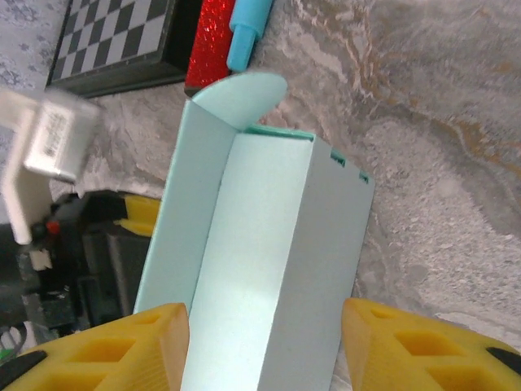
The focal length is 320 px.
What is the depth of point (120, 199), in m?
0.21
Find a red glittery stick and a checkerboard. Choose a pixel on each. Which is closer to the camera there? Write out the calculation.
Red glittery stick: pixel (207, 68), depth ~ 29.8 cm
Checkerboard: pixel (109, 36), depth ~ 42.4 cm
Compare the depths: 29.8 < 42.4
Closer: red glittery stick
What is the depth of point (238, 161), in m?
0.14
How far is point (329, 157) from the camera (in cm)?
14.4
